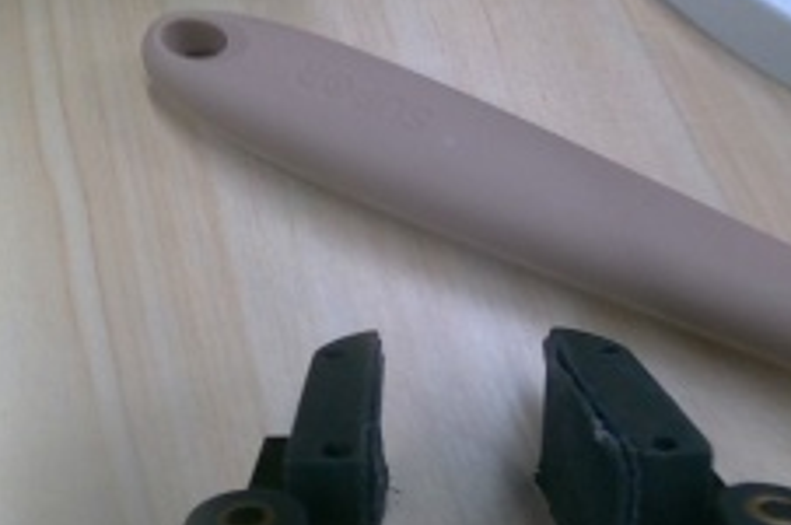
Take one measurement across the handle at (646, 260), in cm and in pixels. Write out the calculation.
Physical size ≈ 1.8 cm
Endpoints: (629, 304), (674, 194)
Size in the image = √((674 - 629)² + (304 - 194)²) = 119 px
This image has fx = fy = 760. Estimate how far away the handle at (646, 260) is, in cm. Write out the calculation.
Distance from the camera = focal length × physical size / size in the image = 760 × 1.8 / 119 = 11.5 cm
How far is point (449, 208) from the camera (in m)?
0.120
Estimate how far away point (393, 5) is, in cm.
14.4
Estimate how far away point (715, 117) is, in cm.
13.2
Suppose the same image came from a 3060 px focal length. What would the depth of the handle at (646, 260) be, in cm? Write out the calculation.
Distance from the camera = focal length × physical size / size in the image = 3060 × 1.8 / 119 = 46.3 cm
